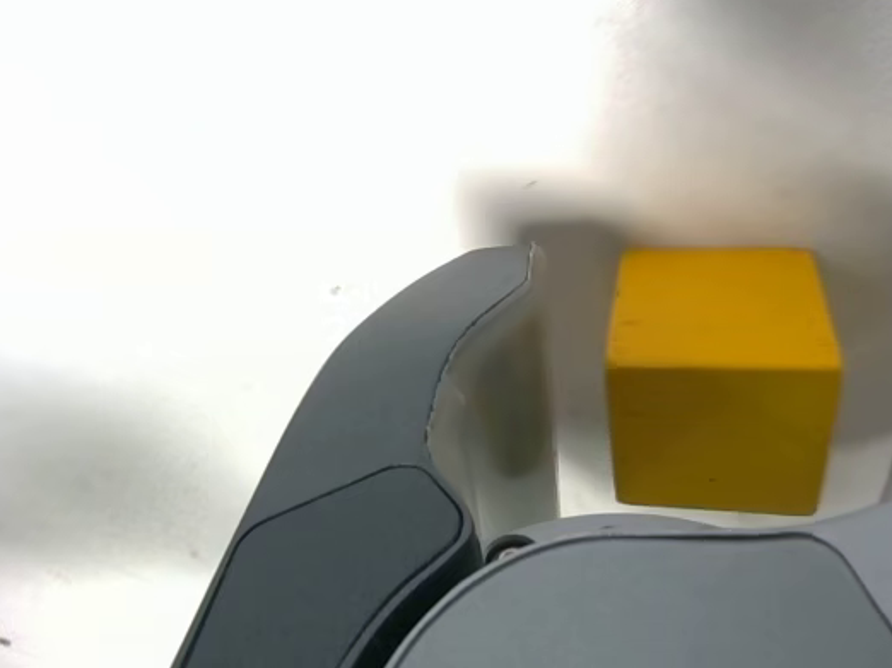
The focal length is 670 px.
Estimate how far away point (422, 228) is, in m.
0.159
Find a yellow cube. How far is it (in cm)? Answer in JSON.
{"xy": [725, 375], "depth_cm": 11.3}
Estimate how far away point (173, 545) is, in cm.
27.4
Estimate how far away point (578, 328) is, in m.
0.167
